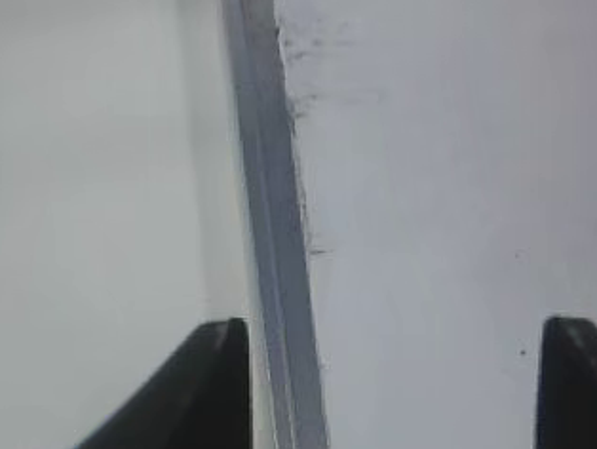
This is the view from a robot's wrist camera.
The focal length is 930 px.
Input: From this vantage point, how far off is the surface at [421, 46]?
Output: 0.327 metres
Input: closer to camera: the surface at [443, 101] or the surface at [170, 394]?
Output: the surface at [170, 394]
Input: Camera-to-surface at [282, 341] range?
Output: 0.308 metres
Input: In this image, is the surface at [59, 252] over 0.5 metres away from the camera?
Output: no
